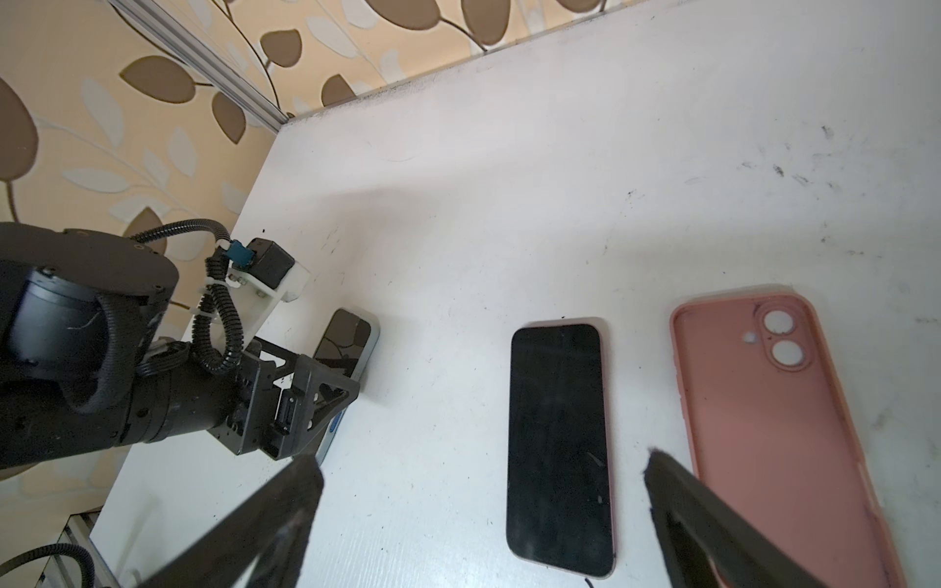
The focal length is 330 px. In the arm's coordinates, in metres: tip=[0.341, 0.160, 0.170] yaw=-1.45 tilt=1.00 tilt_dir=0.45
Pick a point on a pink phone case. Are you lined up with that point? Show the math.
Pink phone case: pixel (776, 450)
Where the gripper would land if it went straight down: (583, 468)
Offset right in the image ≈ 0.105 m
Offset up in the image ≈ 0.010 m
Image right, in the arm's axes = (cos(yaw), sin(yaw)) = (cos(-1.45), sin(-1.45)) = (0.121, -0.993)
Image up, in the arm's axes = (-sin(yaw), cos(yaw)) = (0.993, 0.121)
Move = offset right * image right + offset up * image up = 0.105 * (0.121, -0.993) + 0.010 * (0.993, 0.121) = (0.023, -0.103) m
Goal = tip + move = (0.341, 0.160) + (0.023, -0.103) = (0.364, 0.057) m
Length of the move = sqrt(0.023^2 + (-0.103)^2) = 0.106 m
Lined up (within 0.02 m)? 0.106 >= 0.02, so no
